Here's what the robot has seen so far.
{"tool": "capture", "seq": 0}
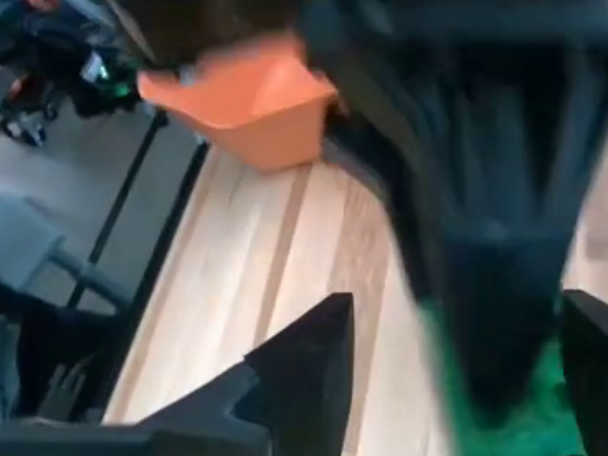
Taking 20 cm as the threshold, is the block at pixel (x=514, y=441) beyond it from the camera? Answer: No
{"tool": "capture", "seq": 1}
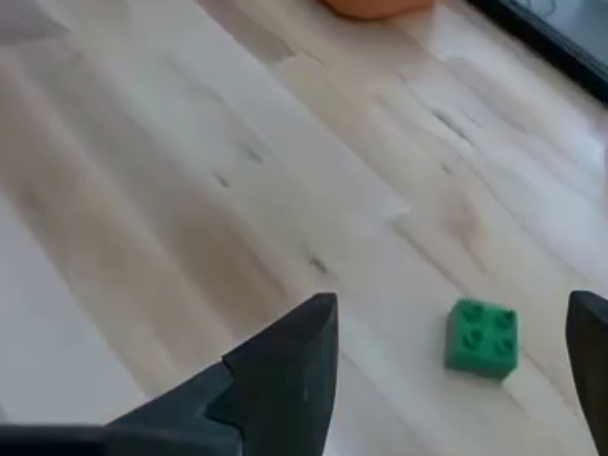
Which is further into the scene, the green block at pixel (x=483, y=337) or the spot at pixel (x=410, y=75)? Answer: The spot at pixel (x=410, y=75)
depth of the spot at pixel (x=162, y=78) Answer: 36 cm
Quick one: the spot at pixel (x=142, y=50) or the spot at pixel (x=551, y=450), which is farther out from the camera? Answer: The spot at pixel (x=142, y=50)
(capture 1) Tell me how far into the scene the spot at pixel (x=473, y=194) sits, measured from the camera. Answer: 34 cm
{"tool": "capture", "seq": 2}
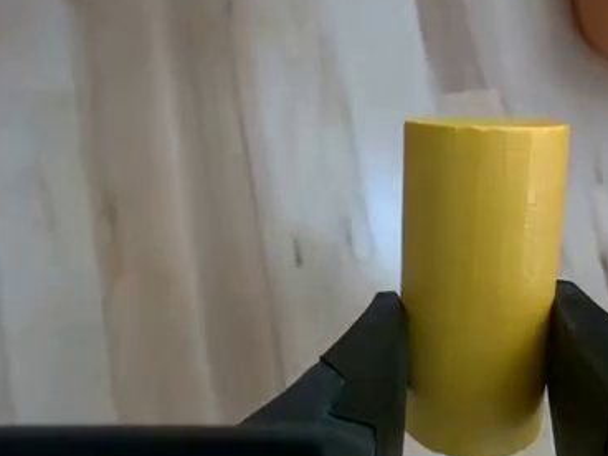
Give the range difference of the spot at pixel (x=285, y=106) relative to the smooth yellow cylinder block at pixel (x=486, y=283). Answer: 19 cm
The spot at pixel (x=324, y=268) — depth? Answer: 27 cm
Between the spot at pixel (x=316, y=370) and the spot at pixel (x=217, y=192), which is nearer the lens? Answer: The spot at pixel (x=316, y=370)
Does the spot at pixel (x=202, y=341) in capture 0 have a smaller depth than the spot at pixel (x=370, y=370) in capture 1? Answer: No
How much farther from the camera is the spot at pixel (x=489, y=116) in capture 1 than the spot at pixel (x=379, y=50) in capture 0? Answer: 29 cm
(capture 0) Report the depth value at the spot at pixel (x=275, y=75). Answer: 58 cm
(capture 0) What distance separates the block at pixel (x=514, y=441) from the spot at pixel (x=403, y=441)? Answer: 21 cm
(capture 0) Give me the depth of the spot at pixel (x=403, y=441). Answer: 30 cm
